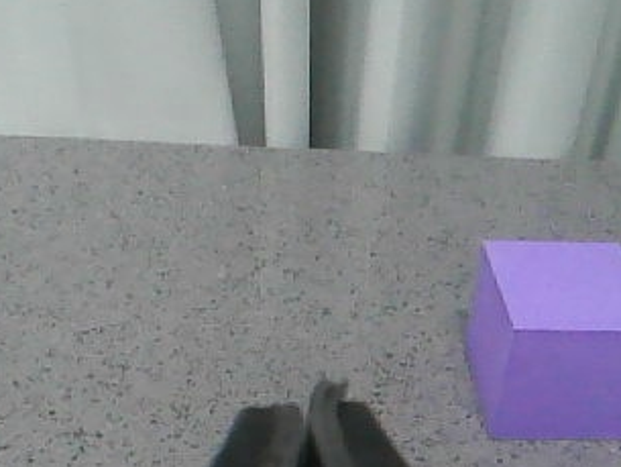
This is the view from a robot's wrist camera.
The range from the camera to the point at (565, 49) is 590 millimeters.
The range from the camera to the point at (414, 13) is 590 millimeters.
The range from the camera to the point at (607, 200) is 584 millimeters.
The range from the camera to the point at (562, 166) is 615 millimeters.
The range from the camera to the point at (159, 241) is 524 millimeters.
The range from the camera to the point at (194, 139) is 615 millimeters.
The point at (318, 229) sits 541 millimeters from the camera.
